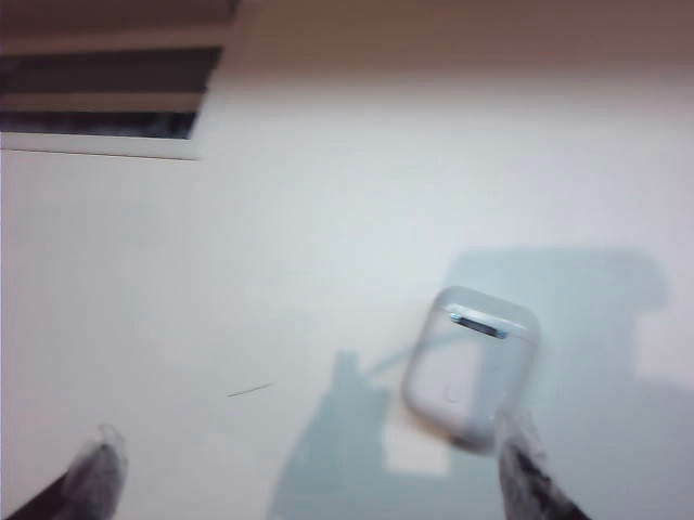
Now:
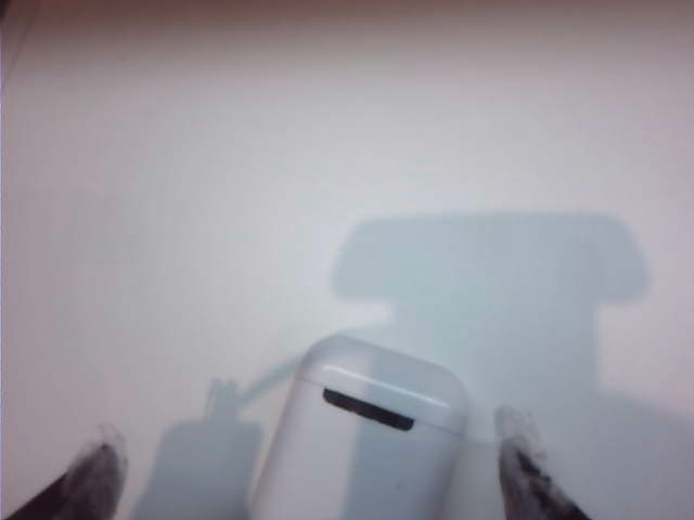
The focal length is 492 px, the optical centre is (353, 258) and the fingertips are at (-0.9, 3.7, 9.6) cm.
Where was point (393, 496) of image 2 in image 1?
[493, 374]
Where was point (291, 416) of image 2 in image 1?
[429, 328]
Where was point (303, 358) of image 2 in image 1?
[435, 299]
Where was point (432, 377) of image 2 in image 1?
[518, 313]
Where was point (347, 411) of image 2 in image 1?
[465, 327]
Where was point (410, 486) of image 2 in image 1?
[504, 369]
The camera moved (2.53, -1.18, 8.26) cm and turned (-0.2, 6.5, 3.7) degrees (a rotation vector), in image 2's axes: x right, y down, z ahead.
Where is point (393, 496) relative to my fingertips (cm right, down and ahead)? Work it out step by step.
Match in image 1: (493, 374)
Lens distortion: small
With the camera's turn undone = (493, 374) rotated by (0.2, -6.5, -3.7) degrees = (441, 362)
Disparity in y = 362 - 496 = -134 px
Pixels from centre = 362 - 258 = 104 px
Depth = (focal length * move down - pixels from centre * move ahead) / disparity = (492 * (-1.18) - 104 * 8.26) / (-134) = (-580.56 - 859.04) / (-134) = -1439.6 / (-134) = 10.7 cm
Right of the camera = (x - centre x) * depth / focal length = (393 - 353) * 10.7 / 492 = 0.9 cm
Down from the camera = (y - centre y) * depth / focal length = (496 - 258) * 10.7 / 492 = 5.2 cm
From the fingertips = (right, down, depth) - fingertips = (0.9, 5.2, 10.7) - (-0.9, 3.7, 9.6) = (1.8, 1.5, 1.1) cm
Would closing now pinch that exact spot? maybe
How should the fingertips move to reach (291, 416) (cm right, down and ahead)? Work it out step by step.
Match in image 1: (429, 328)
Lens distortion: small
With the camera's turn undone = (429, 328) rotated by (0.2, -6.5, -3.7) degrees = (377, 322)
Disparity in y = 322 - 416 = -94 px
Pixels from centre = 322 - 258 = 64 px
Depth = (focal length * move down - pixels from centre * move ahead) / disparity = (492 * (-1.18) - 64 * 8.26) / (-94) = (-580.56 - 528.64) / (-94) = -1109.2 / (-94) = 11.8 cm
Right of the camera = (x - centre x) * depth / focal length = (291 - 353) * 11.8 / 492 = -1.5 cm
Down from the camera = (y - centre y) * depth / focal length = (416 - 258) * 11.8 / 492 = 3.8 cm
From the fingertips = (right, down, depth) - fingertips = (-1.5, 3.8, 11.8) - (-0.9, 3.7, 9.6) = (-0.6, 0.1, 2.2) cm
Would closing now pinch that exact spot? no
